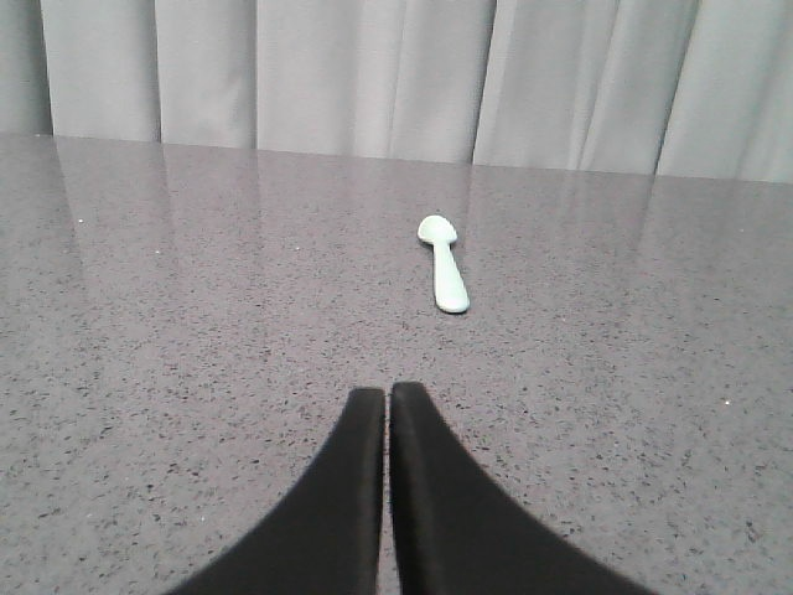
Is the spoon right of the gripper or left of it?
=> right
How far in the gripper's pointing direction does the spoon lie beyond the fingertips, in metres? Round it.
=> 0.39
